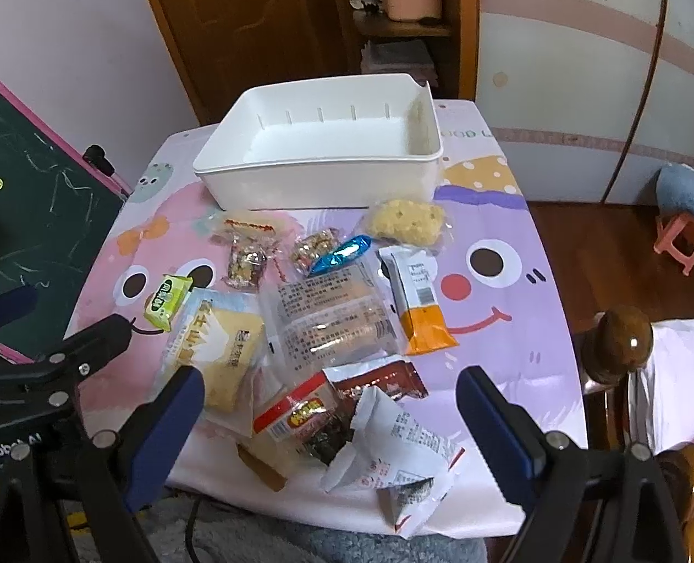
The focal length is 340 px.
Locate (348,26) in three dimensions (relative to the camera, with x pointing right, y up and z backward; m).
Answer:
(0.025, 1.141, -1.192)

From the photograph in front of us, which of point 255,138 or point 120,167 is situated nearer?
point 255,138

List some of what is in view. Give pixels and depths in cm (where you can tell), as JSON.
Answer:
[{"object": "blue foil packet", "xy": [339, 253], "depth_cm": 32.5}, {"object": "red-labelled clear packet", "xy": [298, 410]}, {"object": "crumpled white paper-like packet", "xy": [391, 452], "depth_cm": 20.6}, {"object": "dark red wrapper", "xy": [384, 379], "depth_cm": 27.8}]

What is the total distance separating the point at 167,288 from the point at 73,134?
932 millimetres

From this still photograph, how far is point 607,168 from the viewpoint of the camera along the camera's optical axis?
1058 mm

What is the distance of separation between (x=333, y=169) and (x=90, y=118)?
109.1 cm

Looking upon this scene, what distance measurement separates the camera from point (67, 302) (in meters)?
0.542

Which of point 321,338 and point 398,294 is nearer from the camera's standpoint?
point 321,338

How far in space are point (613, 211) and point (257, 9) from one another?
6.295 ft

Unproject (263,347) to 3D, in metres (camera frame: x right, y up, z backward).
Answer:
(-0.085, -0.069, -0.333)

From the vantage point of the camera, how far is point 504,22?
67.3cm

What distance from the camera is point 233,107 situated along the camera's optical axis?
1.549ft

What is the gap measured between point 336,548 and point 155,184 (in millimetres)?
623

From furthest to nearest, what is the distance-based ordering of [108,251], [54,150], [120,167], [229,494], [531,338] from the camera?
[120,167] > [54,150] > [108,251] > [531,338] > [229,494]

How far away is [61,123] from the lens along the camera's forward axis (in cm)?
69.2

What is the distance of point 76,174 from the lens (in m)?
0.594

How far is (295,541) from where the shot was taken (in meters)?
0.219

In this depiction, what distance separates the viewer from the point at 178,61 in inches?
50.27
